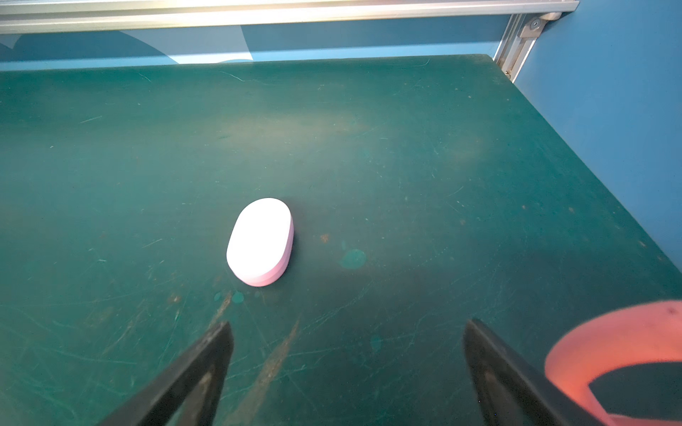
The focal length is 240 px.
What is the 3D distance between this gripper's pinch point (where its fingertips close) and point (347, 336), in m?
0.07

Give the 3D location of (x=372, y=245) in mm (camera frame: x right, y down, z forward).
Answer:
(24, 34, 190)

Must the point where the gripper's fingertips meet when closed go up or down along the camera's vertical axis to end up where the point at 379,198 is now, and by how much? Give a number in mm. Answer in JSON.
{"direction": "up", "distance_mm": 52}

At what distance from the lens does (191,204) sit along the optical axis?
0.711 ft

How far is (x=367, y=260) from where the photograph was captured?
18.3 centimetres

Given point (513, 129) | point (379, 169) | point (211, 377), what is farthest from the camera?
point (513, 129)

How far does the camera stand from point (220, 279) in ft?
0.57

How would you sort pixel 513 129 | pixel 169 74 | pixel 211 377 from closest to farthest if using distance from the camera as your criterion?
pixel 211 377
pixel 513 129
pixel 169 74

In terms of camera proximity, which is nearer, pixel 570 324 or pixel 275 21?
pixel 570 324

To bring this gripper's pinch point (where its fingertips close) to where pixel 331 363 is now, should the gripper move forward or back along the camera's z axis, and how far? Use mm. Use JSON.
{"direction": "forward", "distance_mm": 49}

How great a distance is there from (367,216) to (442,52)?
31.6 centimetres

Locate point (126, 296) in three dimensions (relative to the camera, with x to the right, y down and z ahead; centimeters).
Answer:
(-15.2, 6.4, 16.8)

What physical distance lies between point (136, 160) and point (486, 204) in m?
0.35

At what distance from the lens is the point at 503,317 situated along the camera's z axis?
0.518 feet

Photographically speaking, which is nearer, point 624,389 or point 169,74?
point 624,389

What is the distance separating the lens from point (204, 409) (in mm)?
82

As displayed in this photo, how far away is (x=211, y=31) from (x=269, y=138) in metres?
0.21

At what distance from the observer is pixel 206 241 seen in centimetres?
19.4

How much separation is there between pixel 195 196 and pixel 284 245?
116 millimetres

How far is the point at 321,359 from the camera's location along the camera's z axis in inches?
5.72

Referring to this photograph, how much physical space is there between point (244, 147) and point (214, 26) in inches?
8.41

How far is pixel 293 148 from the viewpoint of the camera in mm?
260

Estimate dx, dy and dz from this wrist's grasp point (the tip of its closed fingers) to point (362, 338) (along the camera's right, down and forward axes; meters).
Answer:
(0.009, 0.031, 0.057)

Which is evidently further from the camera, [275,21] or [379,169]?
[275,21]

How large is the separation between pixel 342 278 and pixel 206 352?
0.10 metres

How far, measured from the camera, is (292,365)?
14.3 cm

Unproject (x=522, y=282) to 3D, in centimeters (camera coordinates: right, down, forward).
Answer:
(13.0, 5.6, 17.1)
